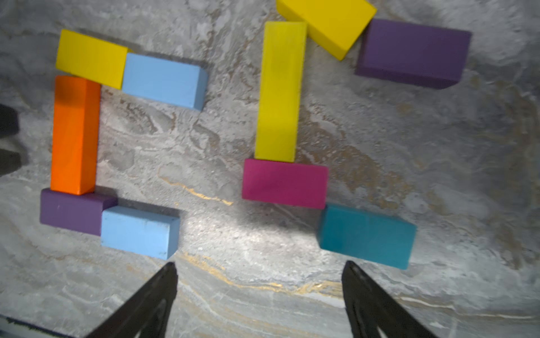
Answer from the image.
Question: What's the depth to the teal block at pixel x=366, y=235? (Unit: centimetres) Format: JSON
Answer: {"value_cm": 13.1}

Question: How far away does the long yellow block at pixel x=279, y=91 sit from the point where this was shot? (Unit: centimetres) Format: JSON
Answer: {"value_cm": 13.3}

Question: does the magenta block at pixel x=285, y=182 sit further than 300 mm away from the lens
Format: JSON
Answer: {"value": false}

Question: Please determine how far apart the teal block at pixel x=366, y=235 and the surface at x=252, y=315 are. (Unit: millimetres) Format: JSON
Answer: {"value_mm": 114}

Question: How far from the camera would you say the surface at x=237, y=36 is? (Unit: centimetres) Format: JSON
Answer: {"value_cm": 14.9}

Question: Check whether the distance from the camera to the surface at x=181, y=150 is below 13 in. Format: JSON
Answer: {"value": true}

